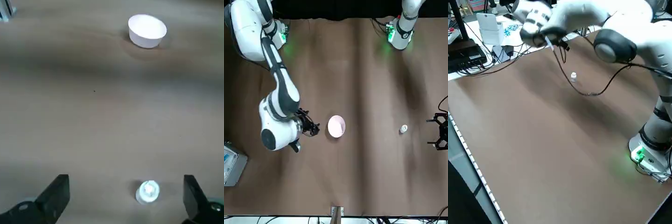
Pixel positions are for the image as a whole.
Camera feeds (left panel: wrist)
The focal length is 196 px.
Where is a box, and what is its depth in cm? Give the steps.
Location: (148, 192)
Endpoints: (147, 180), (147, 203)
Apparent size = 203 - 180 = 23 px
True size ~ 3.9 cm
Distance from the camera = focal length * true size / apparent size = 196 * 3.9 / 23 = 33.2 cm
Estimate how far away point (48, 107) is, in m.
0.424
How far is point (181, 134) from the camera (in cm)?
45.6
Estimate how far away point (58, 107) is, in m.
0.430
